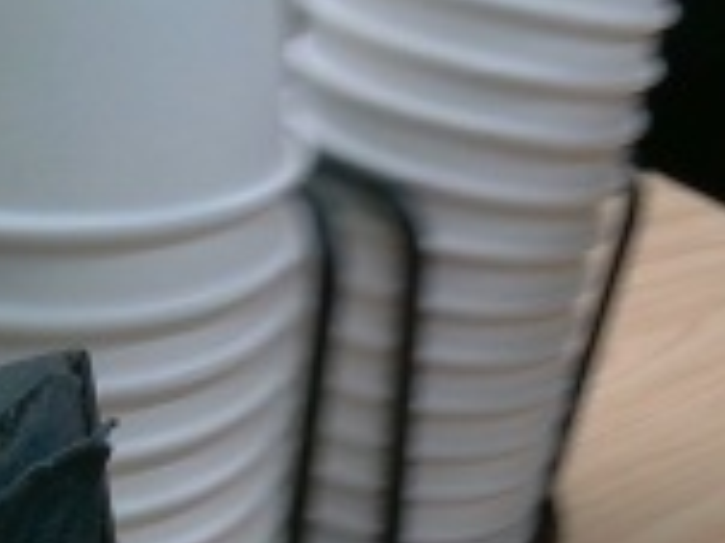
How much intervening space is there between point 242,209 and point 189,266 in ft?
0.04

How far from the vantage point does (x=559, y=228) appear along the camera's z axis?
0.808 ft

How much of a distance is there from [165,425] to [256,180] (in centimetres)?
4.5

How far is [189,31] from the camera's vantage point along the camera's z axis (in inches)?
6.56

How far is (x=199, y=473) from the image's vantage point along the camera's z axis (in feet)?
0.65

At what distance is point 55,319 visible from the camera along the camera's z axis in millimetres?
169

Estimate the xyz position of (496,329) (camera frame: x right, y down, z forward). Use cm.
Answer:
(3.3, 1.4, 25.2)

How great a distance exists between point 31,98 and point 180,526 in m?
0.08

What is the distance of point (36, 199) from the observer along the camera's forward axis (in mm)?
163

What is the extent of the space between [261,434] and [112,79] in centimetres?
7.8

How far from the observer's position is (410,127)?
9.17 inches

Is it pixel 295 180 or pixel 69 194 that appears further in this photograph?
pixel 295 180

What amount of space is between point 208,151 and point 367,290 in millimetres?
82

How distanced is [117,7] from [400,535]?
0.523ft

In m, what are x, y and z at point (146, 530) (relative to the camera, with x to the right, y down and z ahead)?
(-0.039, 0.048, 0.196)

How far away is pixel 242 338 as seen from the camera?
192 millimetres

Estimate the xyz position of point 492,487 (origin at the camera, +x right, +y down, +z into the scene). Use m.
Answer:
(0.035, 0.058, 0.276)

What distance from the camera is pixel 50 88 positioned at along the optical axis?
159 millimetres

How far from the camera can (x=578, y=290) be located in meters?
0.26

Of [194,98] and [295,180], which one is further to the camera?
[295,180]
